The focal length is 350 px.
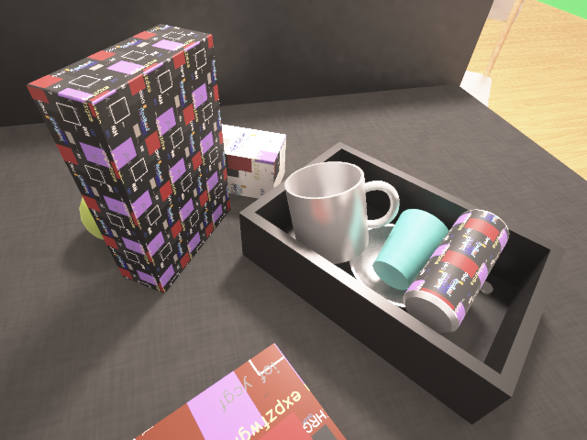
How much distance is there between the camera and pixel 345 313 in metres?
0.367

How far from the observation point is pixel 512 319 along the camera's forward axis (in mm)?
360

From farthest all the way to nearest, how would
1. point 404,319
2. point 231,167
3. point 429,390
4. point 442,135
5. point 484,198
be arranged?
point 442,135 → point 484,198 → point 231,167 → point 429,390 → point 404,319

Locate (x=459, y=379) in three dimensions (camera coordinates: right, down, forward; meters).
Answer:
(0.143, 0.137, 0.303)

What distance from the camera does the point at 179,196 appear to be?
0.373 meters

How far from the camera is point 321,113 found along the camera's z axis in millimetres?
717

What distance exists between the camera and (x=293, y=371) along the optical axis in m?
0.337

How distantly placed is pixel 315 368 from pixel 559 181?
53.4 centimetres

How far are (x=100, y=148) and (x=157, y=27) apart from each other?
0.154m

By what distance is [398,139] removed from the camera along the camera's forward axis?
0.662 meters

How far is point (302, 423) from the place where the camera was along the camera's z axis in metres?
0.306

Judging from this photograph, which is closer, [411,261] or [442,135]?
[411,261]

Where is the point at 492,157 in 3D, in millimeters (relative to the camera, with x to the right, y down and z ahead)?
(358, -113, 637)

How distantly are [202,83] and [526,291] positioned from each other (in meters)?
0.399

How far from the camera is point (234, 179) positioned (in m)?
0.510

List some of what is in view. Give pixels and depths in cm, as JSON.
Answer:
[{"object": "cup", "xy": [408, 247], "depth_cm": 38.1}, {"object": "can", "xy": [457, 270], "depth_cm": 32.4}, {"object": "box", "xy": [144, 147], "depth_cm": 30.0}, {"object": "mug", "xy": [337, 214], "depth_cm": 36.6}]

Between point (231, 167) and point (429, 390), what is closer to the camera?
point (429, 390)

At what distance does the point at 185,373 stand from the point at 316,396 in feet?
0.424
